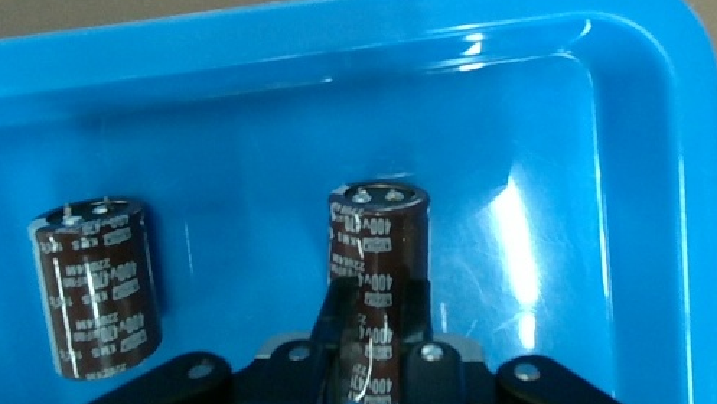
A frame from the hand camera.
### From the camera, how far is the tray?
1: 0.178 m 2: 0.376 m
1

### What is the longest measurement of the capacitor located at [90, 243]?
1: 0.052 m 2: 0.026 m 3: 0.006 m 4: 0.013 m
1

### How far from the capacitor located at [90, 243] is the tray located at [546, 98]?
1: 0.371 m 2: 0.229 m 3: 0.087 m 4: 0.141 m
4

